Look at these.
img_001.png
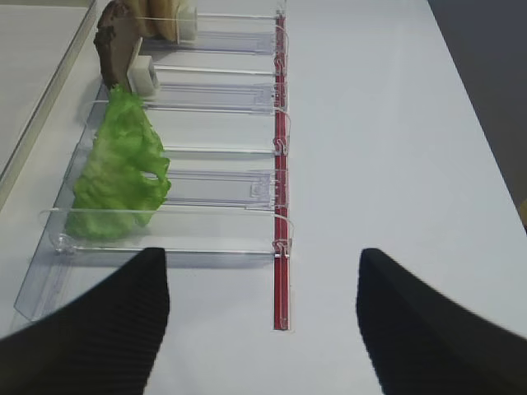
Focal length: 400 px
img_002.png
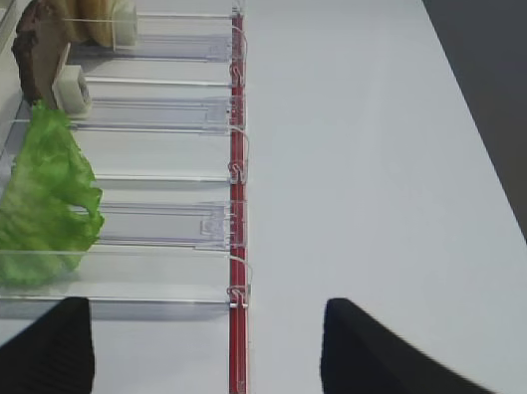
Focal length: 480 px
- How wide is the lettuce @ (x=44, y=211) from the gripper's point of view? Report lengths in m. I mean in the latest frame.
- The estimated width of the lettuce @ (x=44, y=211) is 0.064 meters.
